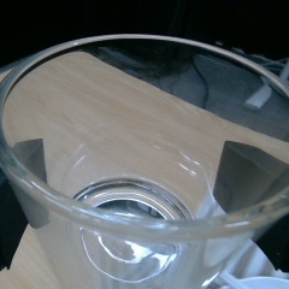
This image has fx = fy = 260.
So which is further, the spot at [101, 152] or the spot at [164, 40]?
[1] the spot at [164, 40]
[2] the spot at [101, 152]
Answer: [2]
From the spot at [101, 152], how far is the spot at [229, 40]?
[1] 2.089 m
[2] 1.141 m
Answer: [1]
Can you tell how far the spot at [188, 77] is from the camera?
[1] 0.115 m
[2] 0.245 m
Answer: [1]
Which is at a greater distance from the camera, the spot at [242, 270] or the spot at [191, 193]?
[1] the spot at [242, 270]
[2] the spot at [191, 193]
Answer: [1]
How far back from the lens is the spot at [229, 40]?
[1] 4.353 m
[2] 1.982 m
[3] 20.993 m
[4] 9.560 m
Answer: [2]
